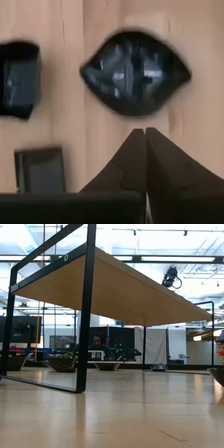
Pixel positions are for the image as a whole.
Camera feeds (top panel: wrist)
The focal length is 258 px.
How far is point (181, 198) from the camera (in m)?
0.06
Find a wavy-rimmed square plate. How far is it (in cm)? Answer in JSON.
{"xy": [10, 80], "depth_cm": 30.2}
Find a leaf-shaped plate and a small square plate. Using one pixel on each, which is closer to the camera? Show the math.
Leaf-shaped plate: pixel (136, 82), depth ≈ 24.2 cm
Small square plate: pixel (39, 166), depth ≈ 28.5 cm
Compare the depths: 24.2 < 28.5
Closer: leaf-shaped plate
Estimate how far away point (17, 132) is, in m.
0.31
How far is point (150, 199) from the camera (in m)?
0.09
